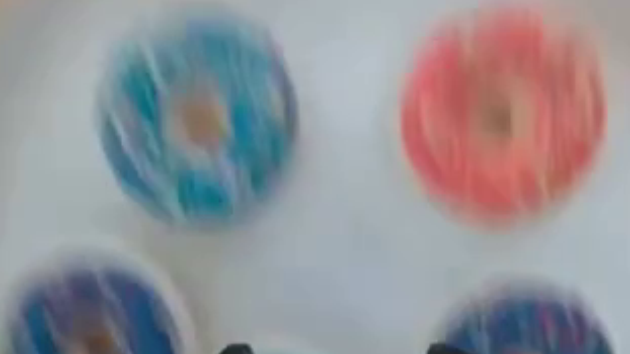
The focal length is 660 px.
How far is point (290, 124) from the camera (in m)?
0.149
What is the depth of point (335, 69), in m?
0.147
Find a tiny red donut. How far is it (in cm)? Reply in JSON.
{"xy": [501, 104], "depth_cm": 14.7}
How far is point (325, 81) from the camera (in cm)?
14.8
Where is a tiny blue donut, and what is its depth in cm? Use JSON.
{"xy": [195, 94], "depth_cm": 14.7}
